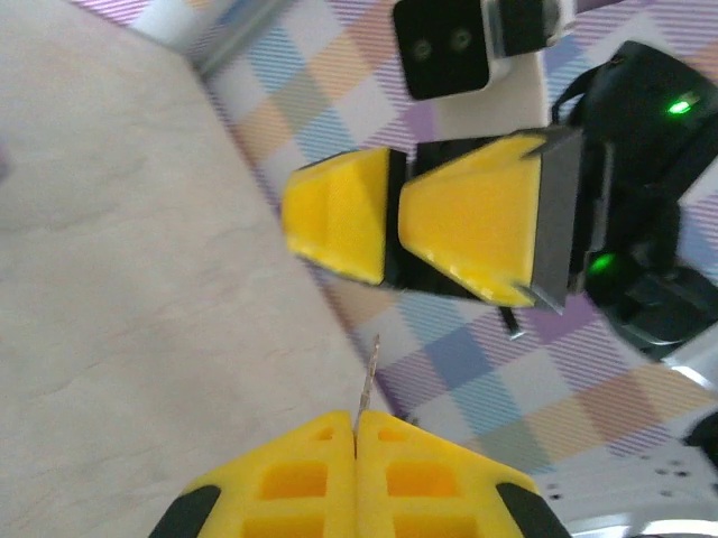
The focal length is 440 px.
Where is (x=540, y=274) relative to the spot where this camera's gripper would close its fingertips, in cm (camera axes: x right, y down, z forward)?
(5.1, -3.4, 2.9)

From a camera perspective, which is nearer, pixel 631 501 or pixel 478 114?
pixel 478 114

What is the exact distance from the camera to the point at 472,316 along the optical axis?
0.731 metres

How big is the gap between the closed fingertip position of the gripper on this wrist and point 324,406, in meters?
0.493

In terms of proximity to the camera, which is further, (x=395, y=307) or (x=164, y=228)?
(x=395, y=307)

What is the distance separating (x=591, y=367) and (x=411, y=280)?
2.000 ft

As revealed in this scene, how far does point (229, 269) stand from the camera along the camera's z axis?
550 millimetres

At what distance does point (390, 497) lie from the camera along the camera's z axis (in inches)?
2.43

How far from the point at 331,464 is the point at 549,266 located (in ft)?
0.288

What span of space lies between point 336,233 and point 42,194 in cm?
34.5

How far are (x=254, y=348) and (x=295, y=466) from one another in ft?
1.492

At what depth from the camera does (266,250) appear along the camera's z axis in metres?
0.651

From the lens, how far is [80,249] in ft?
1.255

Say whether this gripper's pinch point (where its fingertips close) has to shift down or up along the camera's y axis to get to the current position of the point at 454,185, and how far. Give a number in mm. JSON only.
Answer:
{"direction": "up", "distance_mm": 57}

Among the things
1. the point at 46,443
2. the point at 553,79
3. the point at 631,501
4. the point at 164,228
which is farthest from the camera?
the point at 553,79

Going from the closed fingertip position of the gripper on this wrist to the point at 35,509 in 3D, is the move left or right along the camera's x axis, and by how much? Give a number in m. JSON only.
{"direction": "left", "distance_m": 0.190}

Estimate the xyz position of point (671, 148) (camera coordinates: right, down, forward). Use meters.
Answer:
(0.154, -0.059, 0.211)

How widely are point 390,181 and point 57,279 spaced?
0.998 ft

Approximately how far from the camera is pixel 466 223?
0.115 metres

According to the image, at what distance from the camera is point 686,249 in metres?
0.615

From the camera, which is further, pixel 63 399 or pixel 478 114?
pixel 63 399

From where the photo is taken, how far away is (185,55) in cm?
77.7

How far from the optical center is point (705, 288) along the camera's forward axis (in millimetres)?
240

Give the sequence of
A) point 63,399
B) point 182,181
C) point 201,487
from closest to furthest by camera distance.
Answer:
point 201,487, point 63,399, point 182,181

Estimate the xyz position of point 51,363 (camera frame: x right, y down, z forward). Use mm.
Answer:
(-216, 67, 311)

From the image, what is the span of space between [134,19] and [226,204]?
1.056 ft

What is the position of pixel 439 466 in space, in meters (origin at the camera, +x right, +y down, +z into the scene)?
(0.014, 0.032, 0.071)
